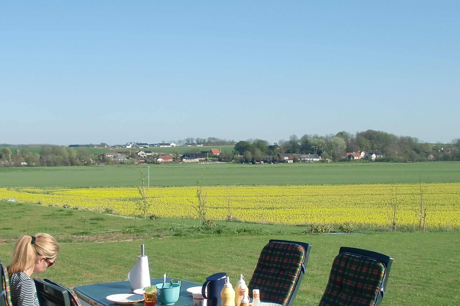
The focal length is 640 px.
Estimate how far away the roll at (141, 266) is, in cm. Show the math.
Endpoints: (141, 244), (146, 287)
True size ≈ 31.6 cm
Size in pixels = √((146 − 141)² + (287 − 244)²) = 43 px
Distance = focal length × true size ÷ size in pixels = 640 × 31.6 ÷ 43 = 470.3 cm
